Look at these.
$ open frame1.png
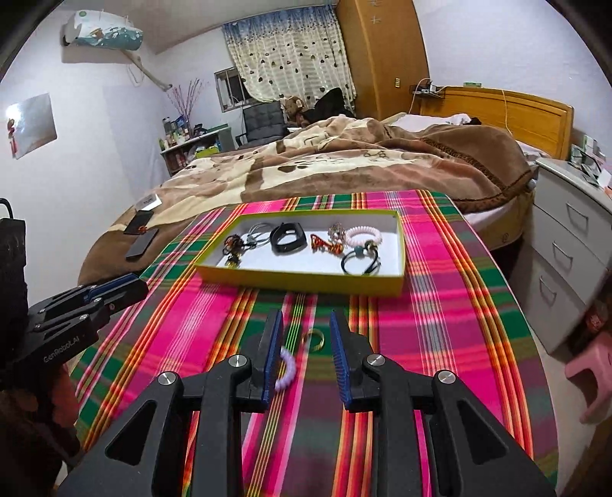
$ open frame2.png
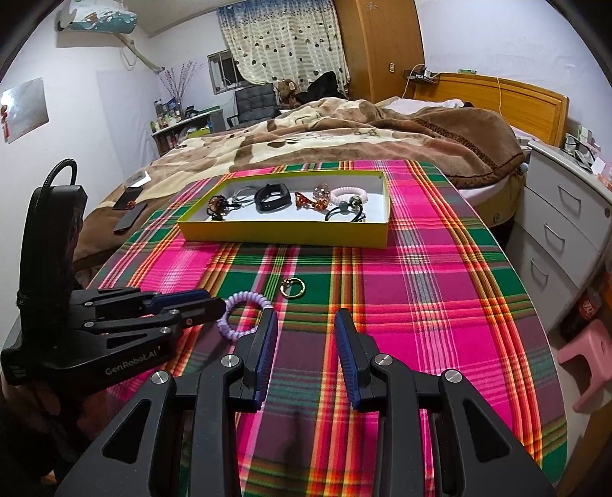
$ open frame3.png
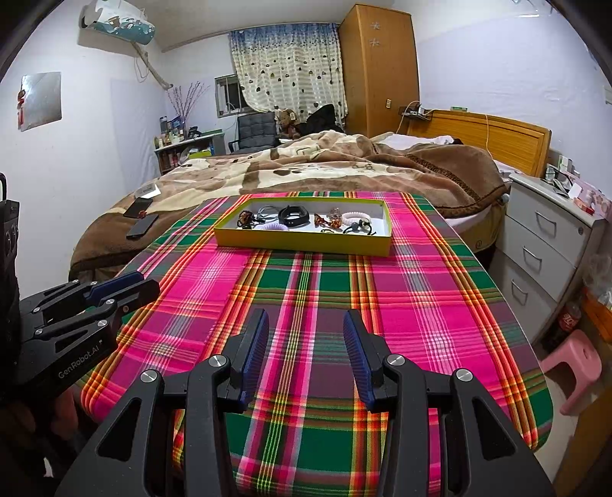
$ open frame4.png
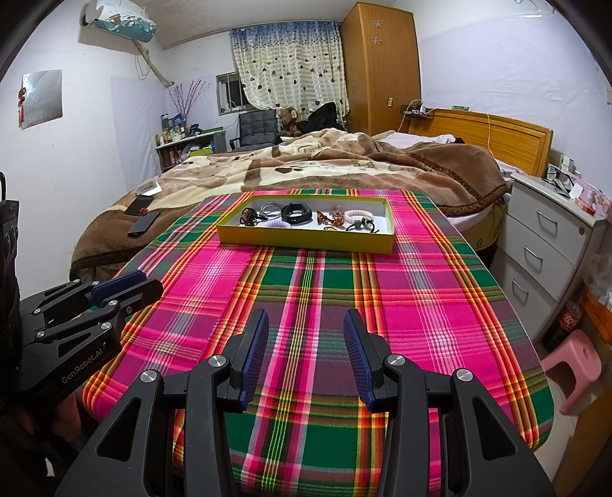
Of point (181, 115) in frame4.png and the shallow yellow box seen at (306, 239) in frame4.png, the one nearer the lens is the shallow yellow box seen at (306, 239) in frame4.png.
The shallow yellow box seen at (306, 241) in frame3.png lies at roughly 34 centimetres from the camera.
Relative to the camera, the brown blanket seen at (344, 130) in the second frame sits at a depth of 96 centimetres.
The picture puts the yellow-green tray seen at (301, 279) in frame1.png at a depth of 27 centimetres.
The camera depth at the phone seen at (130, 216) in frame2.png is 61 centimetres.
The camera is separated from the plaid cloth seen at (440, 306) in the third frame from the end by 18 centimetres.
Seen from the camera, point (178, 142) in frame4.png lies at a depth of 210 centimetres.
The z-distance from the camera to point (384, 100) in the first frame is 161 centimetres.
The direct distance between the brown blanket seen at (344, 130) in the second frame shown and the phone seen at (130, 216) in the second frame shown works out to 95 centimetres.
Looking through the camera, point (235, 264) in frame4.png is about 33 centimetres away.
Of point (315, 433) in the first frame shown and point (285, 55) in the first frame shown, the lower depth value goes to point (315, 433) in the first frame shown.
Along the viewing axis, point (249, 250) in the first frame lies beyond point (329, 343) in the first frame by 16 centimetres.
